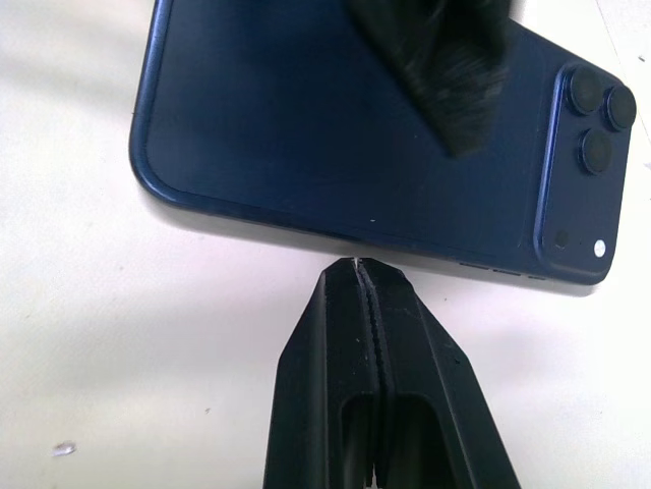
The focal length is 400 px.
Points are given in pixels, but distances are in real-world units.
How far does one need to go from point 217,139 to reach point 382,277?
0.055 metres

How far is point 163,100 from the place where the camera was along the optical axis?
0.325 ft

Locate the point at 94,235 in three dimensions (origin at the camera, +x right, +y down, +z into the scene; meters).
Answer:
(-0.057, -0.002, 0.101)

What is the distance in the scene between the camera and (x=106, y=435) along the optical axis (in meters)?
0.094

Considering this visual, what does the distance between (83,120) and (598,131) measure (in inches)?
7.15

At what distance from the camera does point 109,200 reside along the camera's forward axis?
104 millimetres

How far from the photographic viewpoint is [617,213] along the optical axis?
165mm

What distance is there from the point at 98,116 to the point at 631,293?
0.720 ft

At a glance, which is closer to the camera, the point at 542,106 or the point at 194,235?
the point at 194,235

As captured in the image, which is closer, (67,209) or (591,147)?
(67,209)

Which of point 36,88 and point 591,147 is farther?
point 591,147

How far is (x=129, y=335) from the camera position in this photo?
0.328 ft

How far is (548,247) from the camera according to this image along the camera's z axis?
147 millimetres

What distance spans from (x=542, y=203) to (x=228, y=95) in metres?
0.116

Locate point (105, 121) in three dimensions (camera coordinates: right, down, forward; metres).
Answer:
(-0.058, -0.033, 0.108)

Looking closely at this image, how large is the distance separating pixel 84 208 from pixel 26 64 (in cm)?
4.1

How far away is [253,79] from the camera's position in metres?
0.105

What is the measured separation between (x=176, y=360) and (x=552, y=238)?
13.6 centimetres

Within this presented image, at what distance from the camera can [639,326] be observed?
0.173 m

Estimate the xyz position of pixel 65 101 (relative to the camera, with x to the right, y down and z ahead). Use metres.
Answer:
(-0.067, -0.038, 0.105)

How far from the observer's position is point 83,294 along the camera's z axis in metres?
0.098
